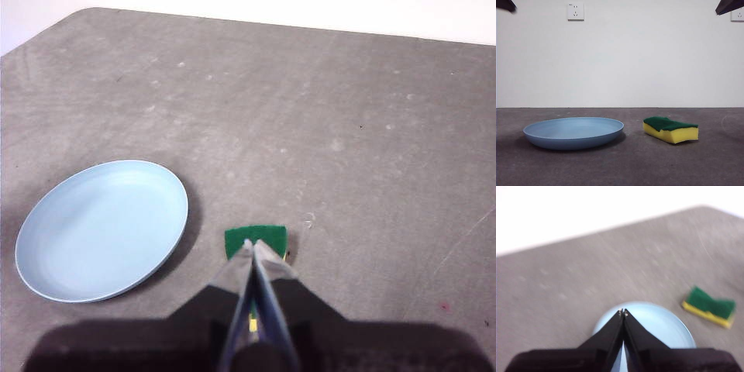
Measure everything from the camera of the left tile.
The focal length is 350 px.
3D dist the spot at pixel column 21, row 89 to the spot at pixel column 303, row 207: 24.2 inches
the plate @ column 102, row 228 compared to the spot at pixel column 367, row 283, nearer: the spot at pixel column 367, row 283
depth offset the spot at pixel column 121, row 78 relative to the spot at pixel column 402, row 254: 11.8 inches
the spot at pixel column 402, row 254 / the plate @ column 102, row 228 distance: 14.0 inches
the spot at pixel column 298, row 246 → the spot at pixel column 367, row 283 length: 3.2 inches
point-to-point distance the spot at pixel column 264, row 123–the spot at pixel column 121, row 78: 12.6 inches
measured depth of the spot at pixel column 298, row 246: 15.6 inches
depth to the spot at pixel column 264, row 123: 21.5 inches
